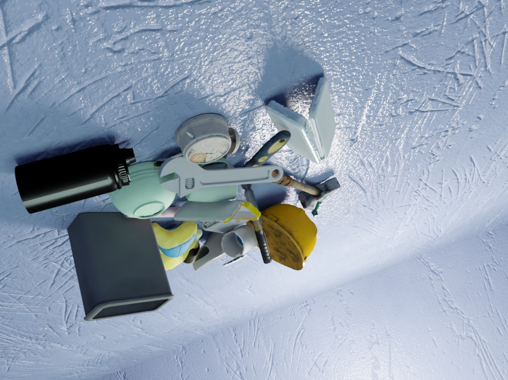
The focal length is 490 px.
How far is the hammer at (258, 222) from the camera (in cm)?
129.2
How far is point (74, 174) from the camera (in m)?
0.822
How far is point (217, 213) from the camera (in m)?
1.105
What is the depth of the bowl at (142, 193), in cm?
102.4
